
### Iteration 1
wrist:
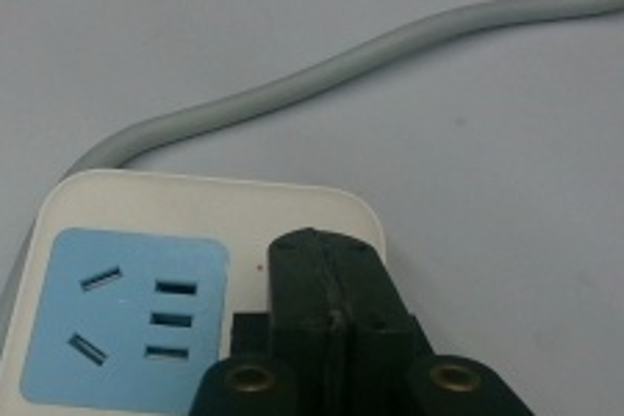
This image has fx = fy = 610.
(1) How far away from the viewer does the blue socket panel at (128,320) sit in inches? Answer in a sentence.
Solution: Along the camera's viewing axis, the blue socket panel at (128,320) is 4.3 inches out.
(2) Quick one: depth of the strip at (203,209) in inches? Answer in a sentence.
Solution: The distance from the camera to the strip at (203,209) is 4.7 inches.
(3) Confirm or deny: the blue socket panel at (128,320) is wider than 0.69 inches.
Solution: yep

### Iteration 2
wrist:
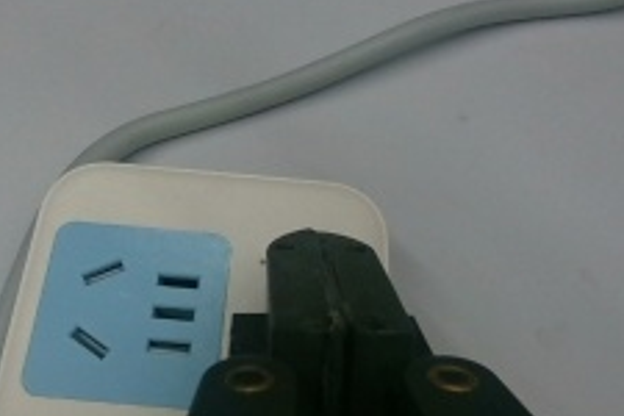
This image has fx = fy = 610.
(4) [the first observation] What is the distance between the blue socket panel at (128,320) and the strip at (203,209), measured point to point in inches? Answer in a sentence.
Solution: The distance from the blue socket panel at (128,320) to the strip at (203,209) is 1.0 inches.
